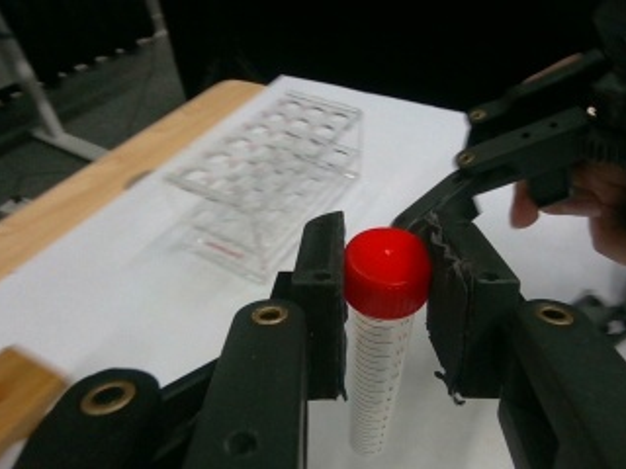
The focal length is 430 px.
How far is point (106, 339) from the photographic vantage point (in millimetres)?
298

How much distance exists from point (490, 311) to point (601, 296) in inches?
11.30

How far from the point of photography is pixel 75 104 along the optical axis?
75.91 inches

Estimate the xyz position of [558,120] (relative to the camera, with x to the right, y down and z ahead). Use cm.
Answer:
(9.5, -4.4, 15.6)

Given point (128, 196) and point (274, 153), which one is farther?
point (128, 196)

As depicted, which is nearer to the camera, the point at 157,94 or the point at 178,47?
the point at 178,47

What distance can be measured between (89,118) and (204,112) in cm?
152.3

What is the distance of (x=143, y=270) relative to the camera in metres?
0.343

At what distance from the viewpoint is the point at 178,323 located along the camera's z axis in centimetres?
30.4

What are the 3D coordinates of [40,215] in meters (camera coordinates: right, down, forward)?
(-0.263, -0.018, 0.431)

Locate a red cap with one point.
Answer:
[386, 268]

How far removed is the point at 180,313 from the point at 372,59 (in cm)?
93.5

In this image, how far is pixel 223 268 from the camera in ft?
1.111

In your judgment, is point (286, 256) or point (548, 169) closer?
point (548, 169)

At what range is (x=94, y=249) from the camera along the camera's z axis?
364 millimetres

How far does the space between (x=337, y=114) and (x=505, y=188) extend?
0.567ft

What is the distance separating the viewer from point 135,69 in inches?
86.03

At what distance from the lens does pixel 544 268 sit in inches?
12.46
